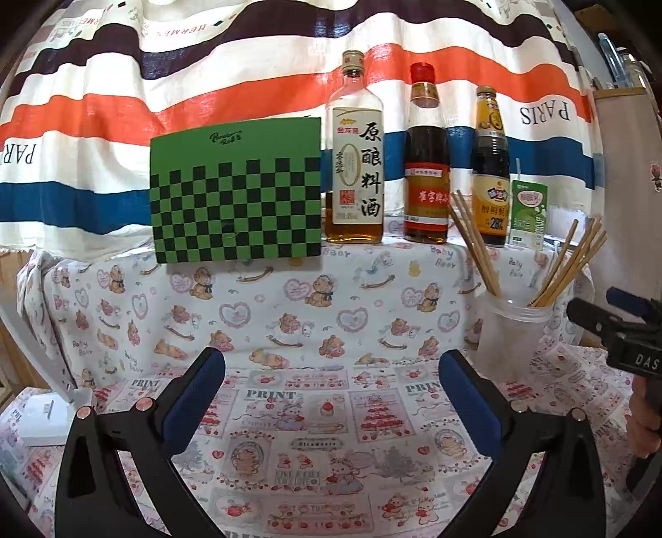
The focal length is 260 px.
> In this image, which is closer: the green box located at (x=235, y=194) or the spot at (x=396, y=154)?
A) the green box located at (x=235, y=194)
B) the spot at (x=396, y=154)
A
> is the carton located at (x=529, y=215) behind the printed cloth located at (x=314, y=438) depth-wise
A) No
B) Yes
B
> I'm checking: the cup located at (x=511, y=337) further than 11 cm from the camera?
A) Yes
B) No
A
